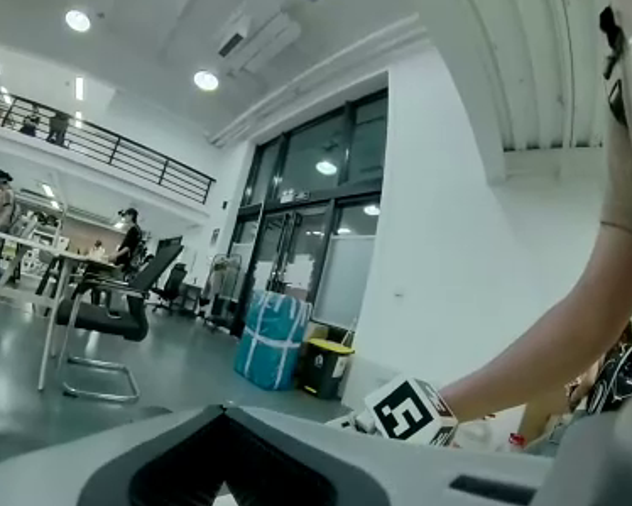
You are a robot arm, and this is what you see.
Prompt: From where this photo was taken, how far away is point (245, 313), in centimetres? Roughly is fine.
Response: 474

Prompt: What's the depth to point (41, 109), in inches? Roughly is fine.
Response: 127

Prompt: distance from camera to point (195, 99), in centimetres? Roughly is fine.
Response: 555

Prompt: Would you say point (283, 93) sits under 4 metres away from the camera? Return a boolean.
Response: False

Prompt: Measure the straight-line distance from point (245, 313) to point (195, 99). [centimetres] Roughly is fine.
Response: 546

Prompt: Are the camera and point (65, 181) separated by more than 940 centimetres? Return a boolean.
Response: False

